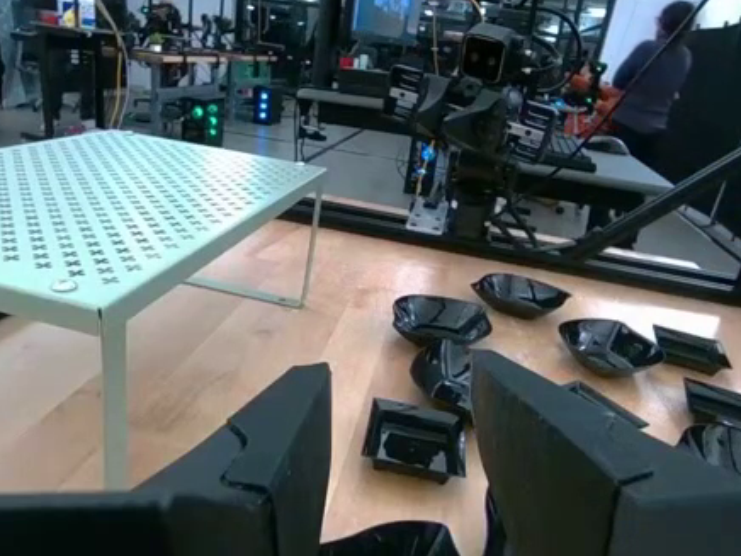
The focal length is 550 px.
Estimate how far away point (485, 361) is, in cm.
9.9
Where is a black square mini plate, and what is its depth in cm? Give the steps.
Position in the image: (413, 444)
Edges: (367, 432), (464, 452)
Size in the image = √((464 − 367)² + (452 − 432)²) = 99 px
Real size ≈ 6.0 cm
Depth = focal length × real size / size in the image = 550 × 6.0 / 99 = 33.3 cm
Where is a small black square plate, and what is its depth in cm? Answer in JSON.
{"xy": [692, 352], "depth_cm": 51.7}
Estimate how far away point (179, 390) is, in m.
0.387
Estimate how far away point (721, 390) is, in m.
0.449
